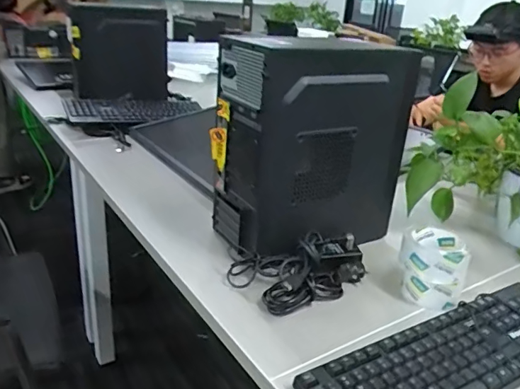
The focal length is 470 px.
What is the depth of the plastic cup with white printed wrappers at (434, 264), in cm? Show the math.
Opposite edges: (434, 227), (434, 309)
Actual size ≈ 13.1 cm
Apparent size = 309 − 227 = 82 px
Depth = focal length × actual size ÷ apparent size = 470 × 13.1 ÷ 82 = 75.1 cm
